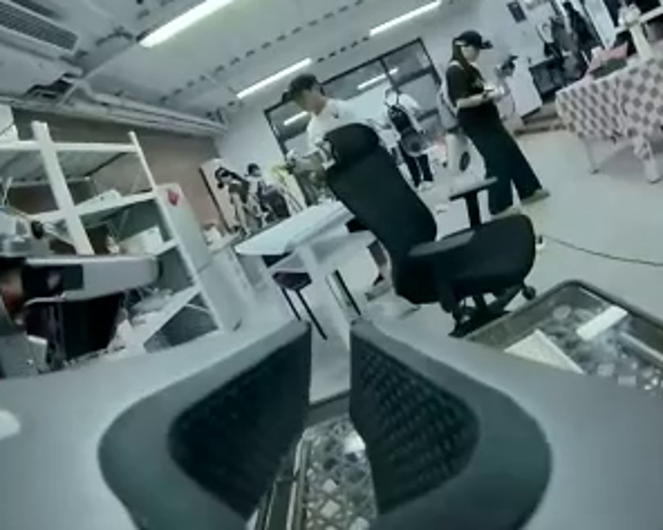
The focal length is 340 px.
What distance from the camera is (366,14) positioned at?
352.1 cm

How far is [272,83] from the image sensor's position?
4036mm

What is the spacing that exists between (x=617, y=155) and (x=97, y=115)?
4.793 m

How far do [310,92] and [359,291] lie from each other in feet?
5.254

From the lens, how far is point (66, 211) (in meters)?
1.584

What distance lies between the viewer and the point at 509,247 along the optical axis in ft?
3.943

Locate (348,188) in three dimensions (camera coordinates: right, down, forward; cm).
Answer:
(6.7, -29.4, 130.1)

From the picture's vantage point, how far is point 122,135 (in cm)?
325.7

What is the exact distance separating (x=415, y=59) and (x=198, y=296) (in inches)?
156.30

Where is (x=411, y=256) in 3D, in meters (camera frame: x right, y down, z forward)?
(0.272, -0.024, 1.160)

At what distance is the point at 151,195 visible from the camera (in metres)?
2.447

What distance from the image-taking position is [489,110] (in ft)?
7.914

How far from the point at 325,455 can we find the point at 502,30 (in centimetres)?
553.3

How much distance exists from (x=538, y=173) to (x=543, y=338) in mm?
3453

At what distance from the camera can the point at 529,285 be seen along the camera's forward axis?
174.9cm

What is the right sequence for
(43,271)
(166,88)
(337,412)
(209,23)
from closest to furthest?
(43,271)
(337,412)
(209,23)
(166,88)

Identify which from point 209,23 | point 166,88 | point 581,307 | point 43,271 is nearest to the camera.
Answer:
point 43,271

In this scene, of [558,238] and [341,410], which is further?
[558,238]

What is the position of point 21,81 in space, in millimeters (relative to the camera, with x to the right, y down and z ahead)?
(-2229, -1102, 1619)

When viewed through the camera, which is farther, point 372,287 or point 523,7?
point 523,7

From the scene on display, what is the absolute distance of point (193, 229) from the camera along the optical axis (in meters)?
3.089

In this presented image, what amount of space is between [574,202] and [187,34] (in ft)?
12.440

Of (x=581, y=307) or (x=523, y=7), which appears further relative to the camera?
(x=523, y=7)
